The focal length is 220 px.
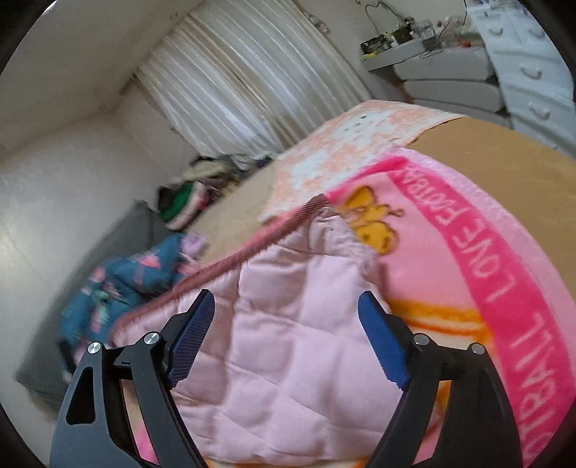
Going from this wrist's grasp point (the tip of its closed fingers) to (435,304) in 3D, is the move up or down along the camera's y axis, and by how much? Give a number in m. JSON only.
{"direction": "down", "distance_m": 0.049}

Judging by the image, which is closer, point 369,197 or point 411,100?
point 369,197

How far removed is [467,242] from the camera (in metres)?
0.233

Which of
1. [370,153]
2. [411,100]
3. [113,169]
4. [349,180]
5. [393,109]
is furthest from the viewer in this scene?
[113,169]

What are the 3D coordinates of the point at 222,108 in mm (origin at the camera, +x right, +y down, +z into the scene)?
(-756, -1503, 2221)

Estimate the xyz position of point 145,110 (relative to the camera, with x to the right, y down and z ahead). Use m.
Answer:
(-1.953, -1.742, 2.223)

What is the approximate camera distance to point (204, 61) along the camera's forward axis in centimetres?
182.5

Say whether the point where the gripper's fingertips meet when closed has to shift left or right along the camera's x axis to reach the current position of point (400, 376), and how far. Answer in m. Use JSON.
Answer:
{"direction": "right", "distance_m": 0.041}

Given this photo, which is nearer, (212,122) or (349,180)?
(349,180)

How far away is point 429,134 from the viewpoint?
475 mm

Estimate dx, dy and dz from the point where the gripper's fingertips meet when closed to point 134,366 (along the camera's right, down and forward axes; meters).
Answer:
(-0.056, 0.010, -0.074)

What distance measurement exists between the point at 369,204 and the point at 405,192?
8.7 centimetres

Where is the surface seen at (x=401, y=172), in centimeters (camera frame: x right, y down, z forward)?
(24.5, -13.5, 41.2)

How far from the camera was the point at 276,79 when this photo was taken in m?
2.012

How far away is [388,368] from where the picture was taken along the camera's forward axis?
0.241ft

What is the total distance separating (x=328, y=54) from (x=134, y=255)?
9.276 ft

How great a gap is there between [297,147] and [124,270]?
1268 mm

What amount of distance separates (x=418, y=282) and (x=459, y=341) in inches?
4.25

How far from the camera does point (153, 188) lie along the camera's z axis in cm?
240.9

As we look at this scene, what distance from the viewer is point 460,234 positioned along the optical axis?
0.248m

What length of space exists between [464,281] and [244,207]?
108.0cm

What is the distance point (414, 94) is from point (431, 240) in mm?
1893

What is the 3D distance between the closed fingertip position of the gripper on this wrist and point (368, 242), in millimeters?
288

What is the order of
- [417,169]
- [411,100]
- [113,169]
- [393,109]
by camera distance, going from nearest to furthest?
1. [417,169]
2. [393,109]
3. [411,100]
4. [113,169]

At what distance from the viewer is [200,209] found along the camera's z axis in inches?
79.38

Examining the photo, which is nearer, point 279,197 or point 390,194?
point 390,194

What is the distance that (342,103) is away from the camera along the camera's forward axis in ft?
7.105
